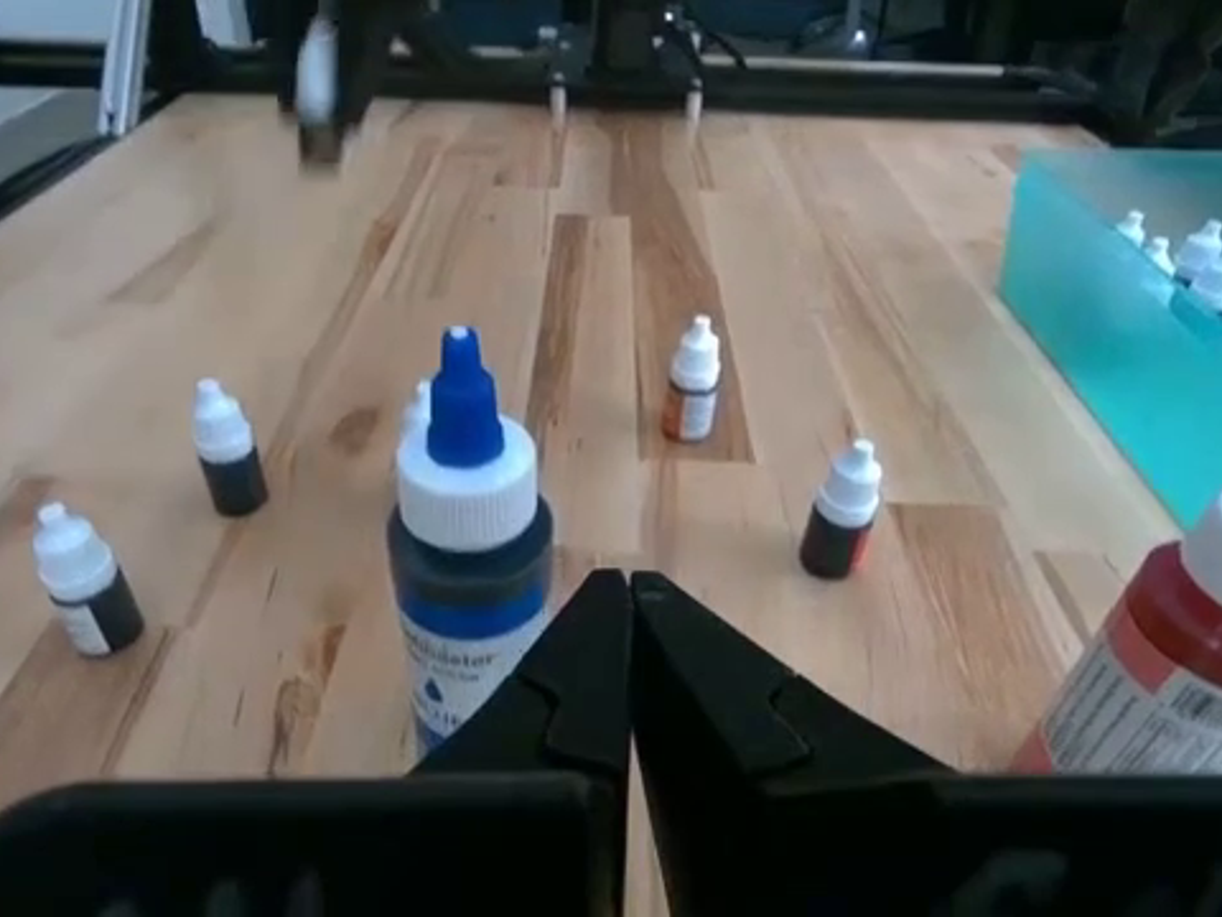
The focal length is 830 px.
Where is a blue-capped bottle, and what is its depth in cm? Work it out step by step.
Location: (472, 520)
Endpoints: (390, 546), (552, 522)
Span in the image = √((552 − 390)² + (546 − 522)²) = 164 px
Real span ≈ 3.3 cm
Distance from the camera = focal length × real span ÷ span in the image = 830 × 3.3 ÷ 164 = 16.7 cm
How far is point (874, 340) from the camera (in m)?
0.387
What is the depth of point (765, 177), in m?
0.556
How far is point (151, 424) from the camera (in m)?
0.326
